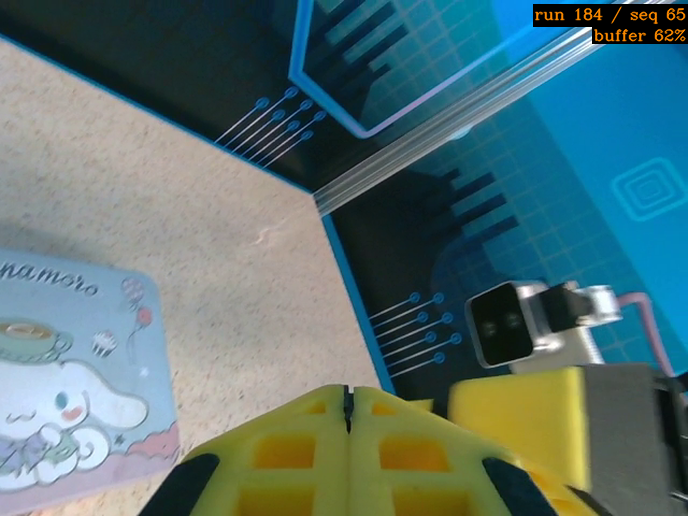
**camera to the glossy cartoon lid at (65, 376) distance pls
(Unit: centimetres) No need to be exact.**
22 cm

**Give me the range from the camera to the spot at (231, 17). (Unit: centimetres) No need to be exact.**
47 cm

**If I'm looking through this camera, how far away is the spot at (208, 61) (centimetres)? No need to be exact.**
50 cm

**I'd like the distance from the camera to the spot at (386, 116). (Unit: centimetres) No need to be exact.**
71 cm

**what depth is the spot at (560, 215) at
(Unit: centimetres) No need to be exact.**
65 cm

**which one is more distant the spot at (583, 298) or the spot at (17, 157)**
The spot at (17, 157)

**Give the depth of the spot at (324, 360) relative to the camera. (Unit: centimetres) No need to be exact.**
57 cm

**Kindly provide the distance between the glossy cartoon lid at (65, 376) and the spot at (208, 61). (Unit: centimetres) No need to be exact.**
42 cm

